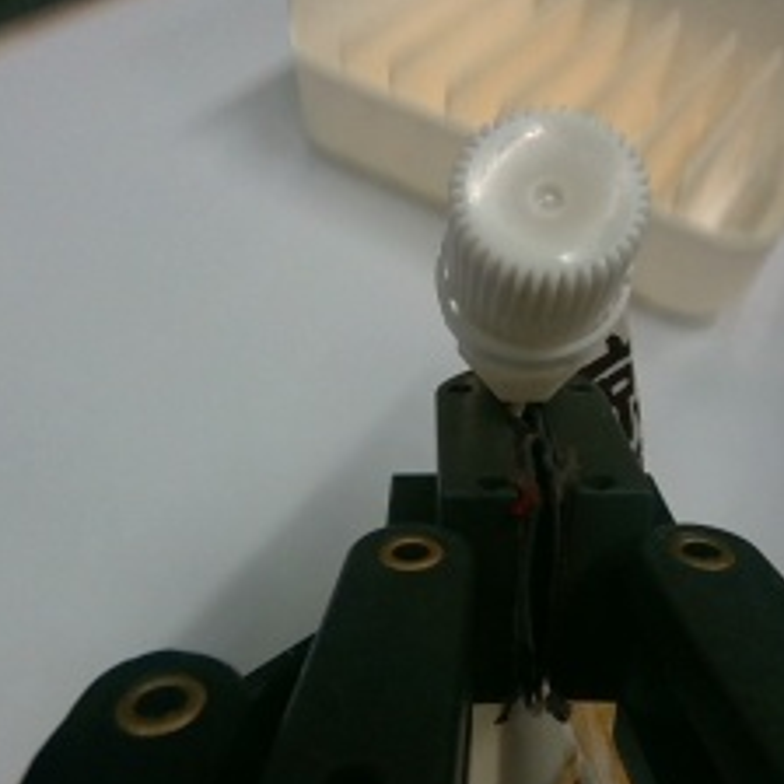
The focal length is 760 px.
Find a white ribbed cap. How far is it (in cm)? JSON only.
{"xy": [551, 194], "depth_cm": 8.7}
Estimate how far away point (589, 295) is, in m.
0.086
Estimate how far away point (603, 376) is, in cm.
12.2
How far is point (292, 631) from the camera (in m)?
0.217
